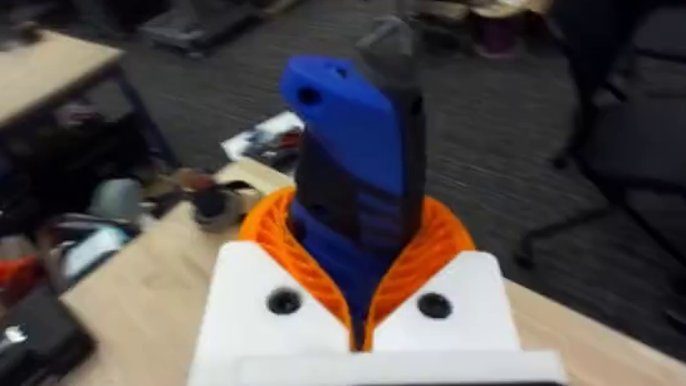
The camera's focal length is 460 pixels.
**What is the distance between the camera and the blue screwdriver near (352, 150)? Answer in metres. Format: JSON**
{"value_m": 0.16}

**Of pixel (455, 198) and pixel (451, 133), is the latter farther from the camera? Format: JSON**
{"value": true}

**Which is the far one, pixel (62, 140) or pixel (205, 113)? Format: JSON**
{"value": "pixel (205, 113)"}

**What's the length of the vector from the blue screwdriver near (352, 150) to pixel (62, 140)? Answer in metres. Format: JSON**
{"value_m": 2.66}

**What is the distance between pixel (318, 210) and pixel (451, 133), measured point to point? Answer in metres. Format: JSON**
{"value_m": 2.52}

